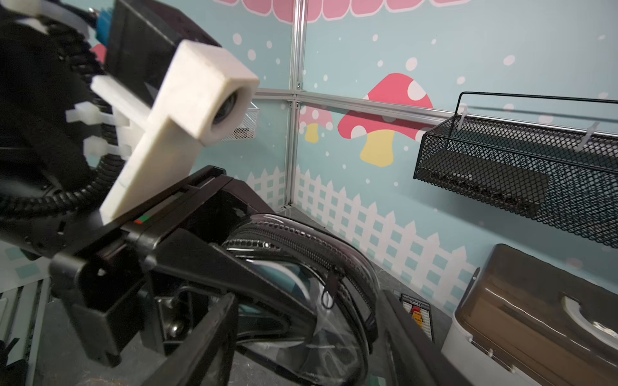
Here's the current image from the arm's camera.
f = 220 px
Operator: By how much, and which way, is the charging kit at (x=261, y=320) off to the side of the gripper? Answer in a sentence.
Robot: Laterally, the charging kit at (x=261, y=320) lies away from the gripper tips by 2.1 centimetres to the left.
